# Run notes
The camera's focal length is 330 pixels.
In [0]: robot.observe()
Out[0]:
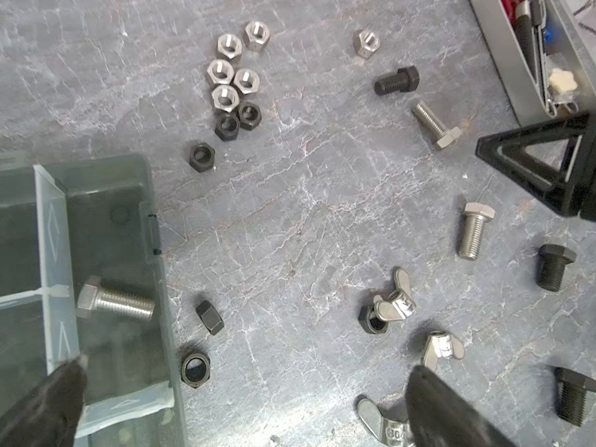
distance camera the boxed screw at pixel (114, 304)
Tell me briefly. Approximately 0.212 meters.
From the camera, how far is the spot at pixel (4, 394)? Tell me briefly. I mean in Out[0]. I'd say 0.193 meters.
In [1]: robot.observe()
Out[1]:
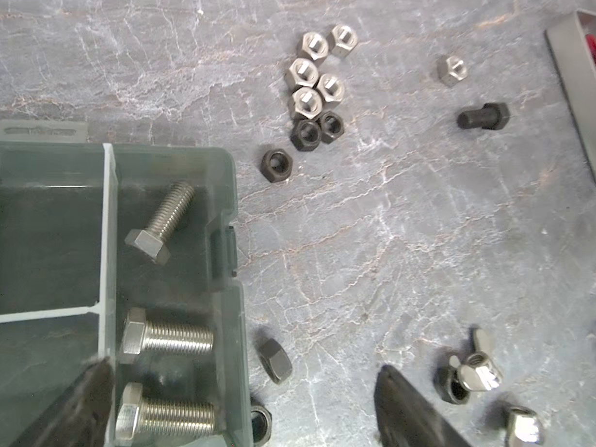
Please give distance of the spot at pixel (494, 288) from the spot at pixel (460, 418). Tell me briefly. roughly 0.102 meters
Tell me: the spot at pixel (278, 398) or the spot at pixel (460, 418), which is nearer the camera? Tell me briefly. Should be the spot at pixel (278, 398).
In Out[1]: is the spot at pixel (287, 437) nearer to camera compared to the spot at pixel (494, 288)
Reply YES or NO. YES
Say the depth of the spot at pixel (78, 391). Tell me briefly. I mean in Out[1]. About 0.074 meters.
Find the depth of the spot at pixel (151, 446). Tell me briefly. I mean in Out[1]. 0.176 meters, roughly.
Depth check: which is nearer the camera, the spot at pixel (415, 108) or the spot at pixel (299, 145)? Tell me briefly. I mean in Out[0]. It's the spot at pixel (299, 145).
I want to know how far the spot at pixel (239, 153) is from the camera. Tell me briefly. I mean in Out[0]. Looks like 0.286 meters.
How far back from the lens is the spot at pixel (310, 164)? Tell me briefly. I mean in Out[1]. 0.258 meters from the camera.
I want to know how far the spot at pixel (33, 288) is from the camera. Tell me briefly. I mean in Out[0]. The depth is 0.207 meters.
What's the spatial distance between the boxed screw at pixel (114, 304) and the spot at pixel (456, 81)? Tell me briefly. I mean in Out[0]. approx 0.413 meters
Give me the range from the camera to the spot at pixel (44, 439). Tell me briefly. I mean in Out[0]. That's 0.074 meters.
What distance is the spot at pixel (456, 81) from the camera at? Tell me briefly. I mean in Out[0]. Somewhere near 0.399 meters.
